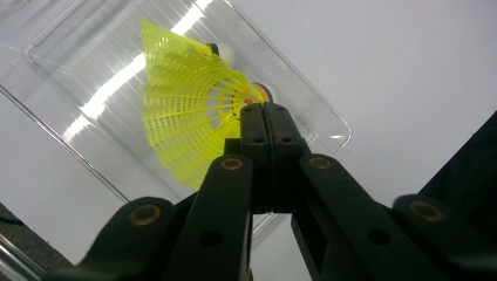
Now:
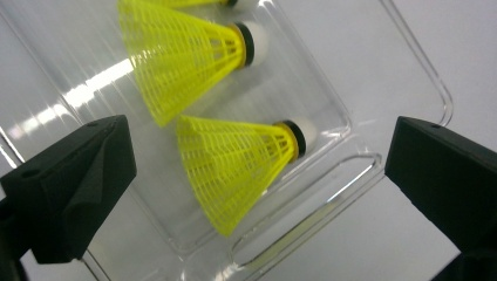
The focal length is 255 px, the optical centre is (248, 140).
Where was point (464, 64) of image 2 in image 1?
[396, 66]
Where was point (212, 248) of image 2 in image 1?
hidden
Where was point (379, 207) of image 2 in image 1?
hidden
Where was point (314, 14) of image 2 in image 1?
[274, 56]
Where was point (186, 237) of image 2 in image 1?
hidden
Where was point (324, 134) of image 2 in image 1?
hidden
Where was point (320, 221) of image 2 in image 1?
hidden
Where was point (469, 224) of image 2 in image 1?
on the gripper
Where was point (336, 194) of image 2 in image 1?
hidden
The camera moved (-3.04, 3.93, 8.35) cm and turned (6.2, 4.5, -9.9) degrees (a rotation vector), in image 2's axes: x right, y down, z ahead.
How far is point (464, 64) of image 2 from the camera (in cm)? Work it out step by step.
In image 1: (396, 66)
Lens distortion: small
With the camera's turn undone = (396, 66) rotated by (-6.2, -4.5, 9.9) degrees = (375, 120)
Shift in x = 375 - 464 = -89 px
Pixels from centre = 375 - 248 = 127 px
Depth = (focal length * move right - pixels from centre * move ahead) / shift = (255 * (-3.04) - 127 * 8.35) / (-89) = (-775.2 - 1060.45) / (-89) = -1835.65 / (-89) = 20.6 cm
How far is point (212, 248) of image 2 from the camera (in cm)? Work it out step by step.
In image 1: hidden, so can't triangulate
Estimated depth ~ 16.7 cm
